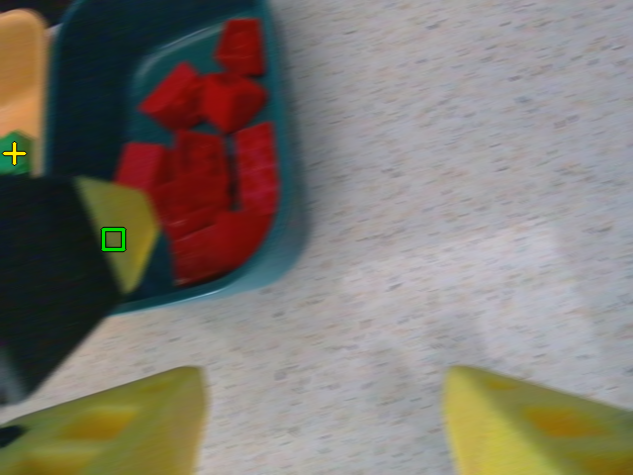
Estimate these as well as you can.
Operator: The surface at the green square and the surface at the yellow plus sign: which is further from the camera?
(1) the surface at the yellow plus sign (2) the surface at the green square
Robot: (1) the surface at the yellow plus sign
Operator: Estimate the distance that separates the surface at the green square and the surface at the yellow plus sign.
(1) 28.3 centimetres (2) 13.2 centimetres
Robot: (1) 28.3 centimetres
